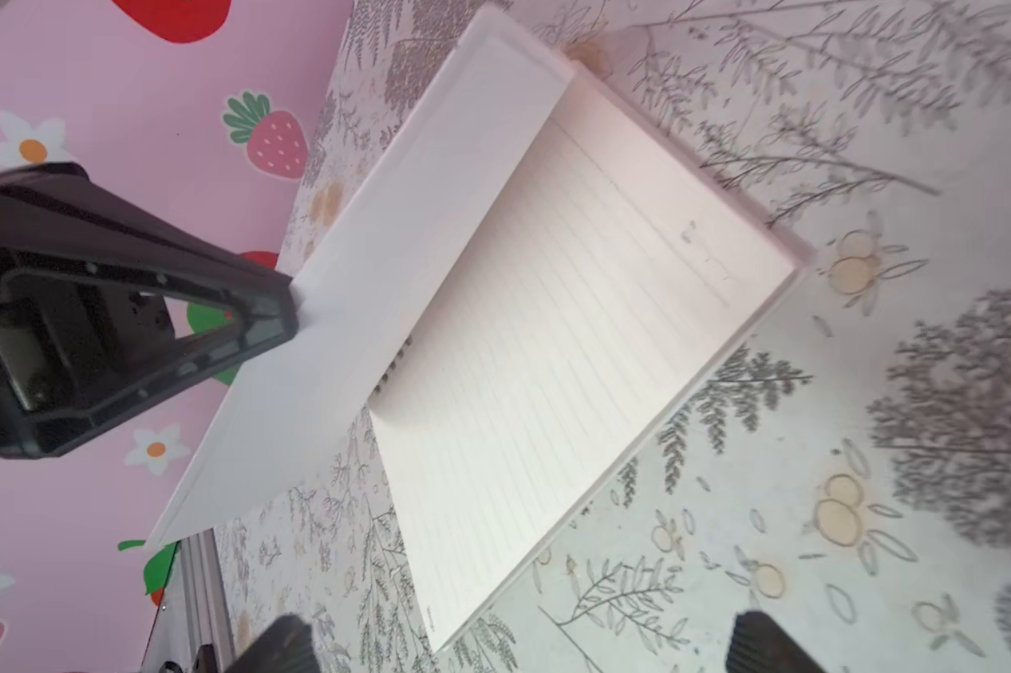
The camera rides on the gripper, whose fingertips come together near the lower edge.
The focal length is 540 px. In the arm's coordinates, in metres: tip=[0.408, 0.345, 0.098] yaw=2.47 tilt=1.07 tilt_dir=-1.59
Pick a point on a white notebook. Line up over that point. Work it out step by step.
White notebook: pixel (614, 275)
Where the gripper would land: (747, 606)
Offset right in the picture ≈ -0.038 m
Offset up in the picture ≈ 0.105 m
Picture right, in the arm's axes = (cos(yaw), sin(yaw)) = (cos(2.47), sin(2.47)) = (-0.783, 0.622)
Picture up, in the arm's axes = (-sin(yaw), cos(yaw)) = (-0.622, -0.783)
Move = offset right × picture right + offset up × picture up = -0.038 × (-0.783, 0.622) + 0.105 × (-0.622, -0.783) = (-0.036, -0.106) m
Target = tip + move = (0.408, 0.345) + (-0.036, -0.106) = (0.372, 0.239) m
Distance to move = √((-0.036)² + (-0.106)²) = 0.112 m
Lined up already (within 0.02 m)? 0.112 ≥ 0.02, so no
